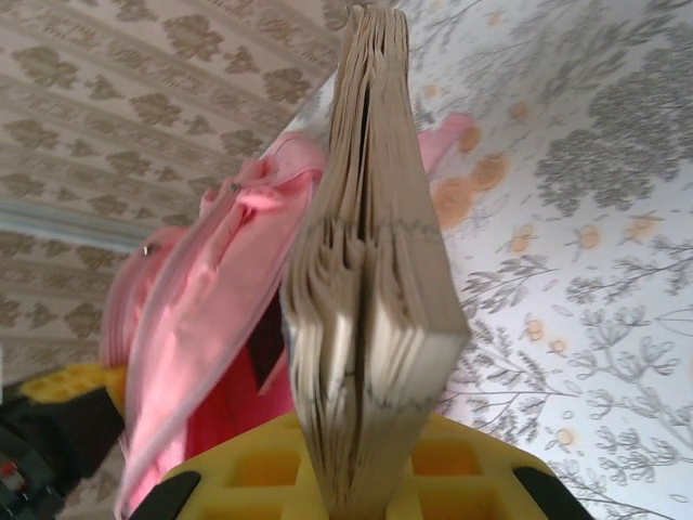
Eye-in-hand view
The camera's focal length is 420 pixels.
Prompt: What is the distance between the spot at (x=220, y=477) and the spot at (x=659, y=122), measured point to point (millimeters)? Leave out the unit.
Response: 299

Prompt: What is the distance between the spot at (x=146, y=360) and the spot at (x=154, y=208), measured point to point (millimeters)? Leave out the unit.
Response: 659

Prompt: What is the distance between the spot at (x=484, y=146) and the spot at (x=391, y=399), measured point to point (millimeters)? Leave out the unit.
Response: 330

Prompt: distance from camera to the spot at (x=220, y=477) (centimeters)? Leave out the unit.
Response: 6.2

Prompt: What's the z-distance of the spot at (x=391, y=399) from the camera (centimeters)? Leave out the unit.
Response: 5.2

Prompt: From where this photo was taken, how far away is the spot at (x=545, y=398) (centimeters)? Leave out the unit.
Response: 27.1

